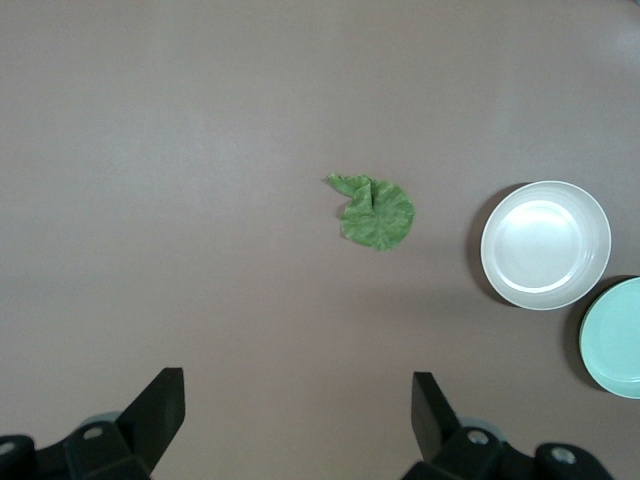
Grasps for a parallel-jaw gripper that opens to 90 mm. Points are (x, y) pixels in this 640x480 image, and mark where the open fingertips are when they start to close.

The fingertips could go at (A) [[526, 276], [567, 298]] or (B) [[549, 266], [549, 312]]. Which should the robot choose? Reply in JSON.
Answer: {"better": "B", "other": "too_narrow"}

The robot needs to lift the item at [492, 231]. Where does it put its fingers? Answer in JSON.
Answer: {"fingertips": [[490, 295], [536, 262]]}

